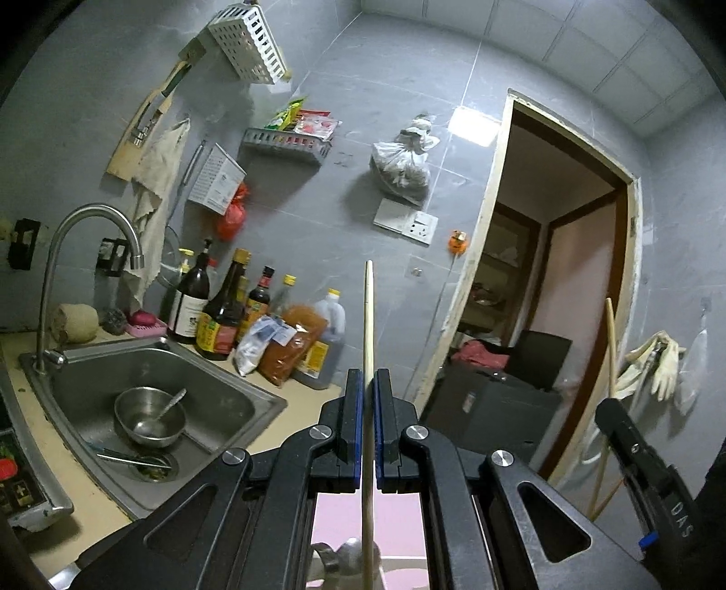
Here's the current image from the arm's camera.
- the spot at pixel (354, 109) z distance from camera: 77.3 cm
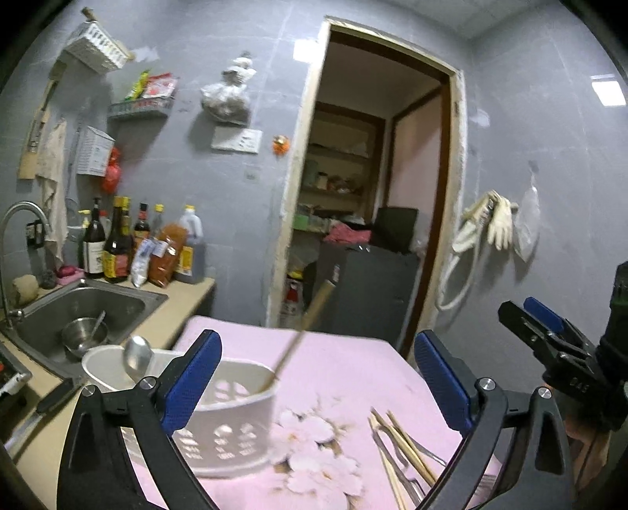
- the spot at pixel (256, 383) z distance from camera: 21.3 cm
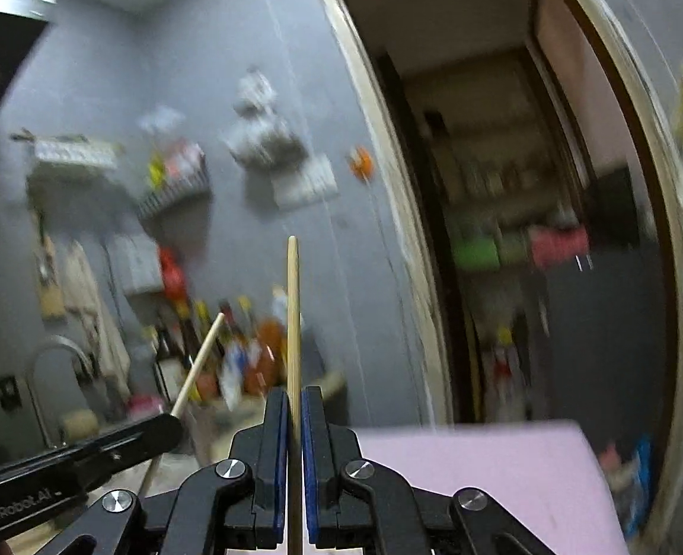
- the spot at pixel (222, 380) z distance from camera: 84.9 cm
